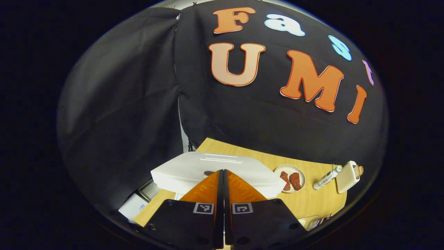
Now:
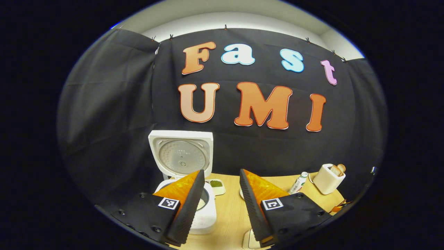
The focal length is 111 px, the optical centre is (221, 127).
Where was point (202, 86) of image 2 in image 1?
[242, 46]
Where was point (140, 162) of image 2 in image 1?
[159, 132]
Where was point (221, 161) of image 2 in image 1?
[256, 133]
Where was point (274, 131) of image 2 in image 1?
[320, 111]
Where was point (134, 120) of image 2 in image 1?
[152, 85]
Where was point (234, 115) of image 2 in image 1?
[281, 83]
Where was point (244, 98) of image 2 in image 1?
[295, 68]
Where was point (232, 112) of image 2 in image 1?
[279, 80]
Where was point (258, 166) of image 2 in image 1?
[294, 146]
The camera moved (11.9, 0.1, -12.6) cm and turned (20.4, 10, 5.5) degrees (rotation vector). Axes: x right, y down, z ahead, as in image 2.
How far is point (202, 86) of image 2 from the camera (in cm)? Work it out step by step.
Match in image 1: (242, 46)
Lens distortion: too large to triangulate
Depth by eye ≈ 73.4 cm
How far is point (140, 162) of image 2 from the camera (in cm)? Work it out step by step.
Match in image 1: (159, 132)
Lens distortion: too large to triangulate
Depth by eye ≈ 72.0 cm
